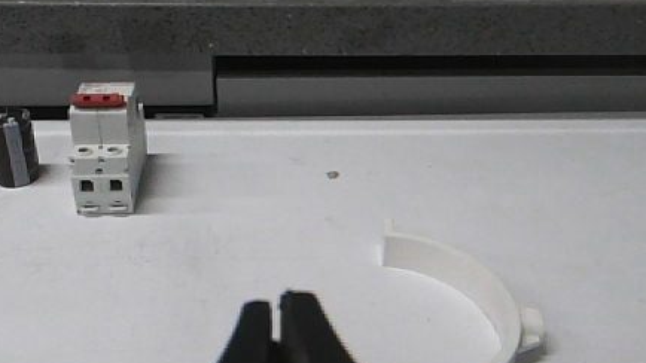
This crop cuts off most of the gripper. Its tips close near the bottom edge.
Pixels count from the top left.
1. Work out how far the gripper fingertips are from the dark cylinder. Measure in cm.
around 40.1 centimetres
